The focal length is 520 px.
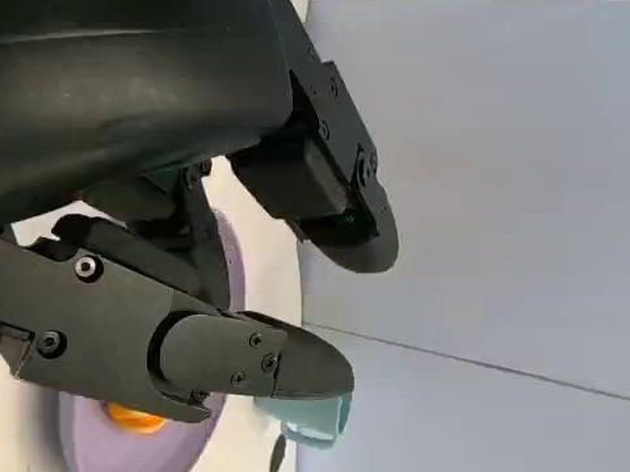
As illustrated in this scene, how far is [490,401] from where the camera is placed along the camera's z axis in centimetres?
62.5

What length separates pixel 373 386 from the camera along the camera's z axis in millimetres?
684

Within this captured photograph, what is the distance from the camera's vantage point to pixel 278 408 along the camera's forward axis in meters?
0.550

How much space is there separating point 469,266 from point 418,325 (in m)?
0.102

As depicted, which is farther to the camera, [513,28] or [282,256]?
[282,256]

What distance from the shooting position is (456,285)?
0.589m

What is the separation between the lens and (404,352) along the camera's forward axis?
2.125 feet

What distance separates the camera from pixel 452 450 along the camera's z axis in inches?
26.36

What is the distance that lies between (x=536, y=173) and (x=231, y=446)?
16.22 inches

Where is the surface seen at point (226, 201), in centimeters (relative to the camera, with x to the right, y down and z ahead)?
(-7.5, -2.9, 43.8)

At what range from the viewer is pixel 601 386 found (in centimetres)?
56.5

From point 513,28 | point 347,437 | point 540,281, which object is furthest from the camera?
point 347,437

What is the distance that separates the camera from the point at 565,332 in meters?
0.561

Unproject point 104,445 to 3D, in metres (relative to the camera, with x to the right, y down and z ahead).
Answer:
(-0.130, 0.130, 0.310)

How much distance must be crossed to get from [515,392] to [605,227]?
22.2 cm

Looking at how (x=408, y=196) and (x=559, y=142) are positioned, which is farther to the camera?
(x=408, y=196)

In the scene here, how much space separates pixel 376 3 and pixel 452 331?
1.217ft
